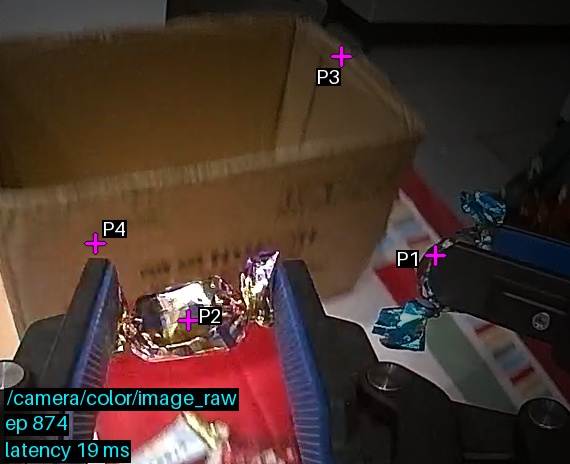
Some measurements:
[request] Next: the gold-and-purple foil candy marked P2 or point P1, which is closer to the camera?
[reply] The gold-and-purple foil candy marked P2.
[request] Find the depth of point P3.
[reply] 0.349 m.
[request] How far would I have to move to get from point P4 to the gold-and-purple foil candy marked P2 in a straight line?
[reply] 0.131 m.
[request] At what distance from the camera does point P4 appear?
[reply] 0.235 m.
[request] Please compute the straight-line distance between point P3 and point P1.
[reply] 0.226 m.
